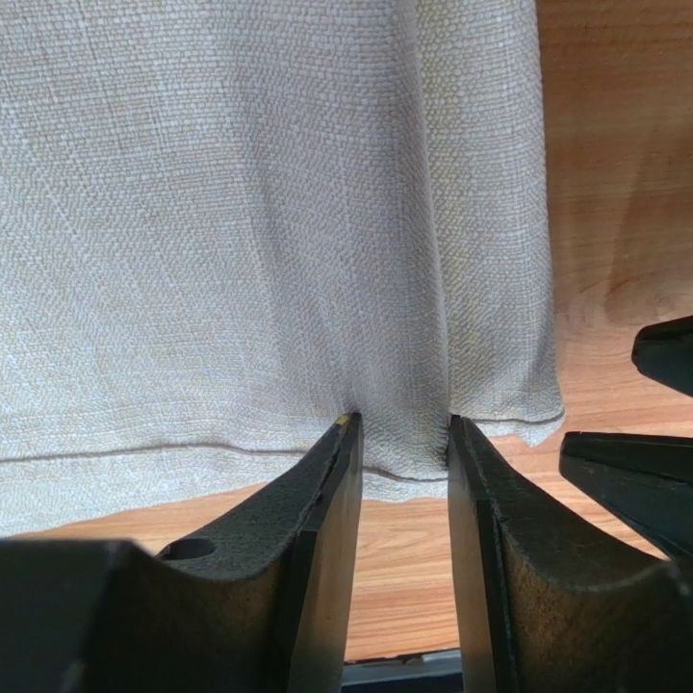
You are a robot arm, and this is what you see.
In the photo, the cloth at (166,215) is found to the left of the gripper.
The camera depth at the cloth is 0.130 m.
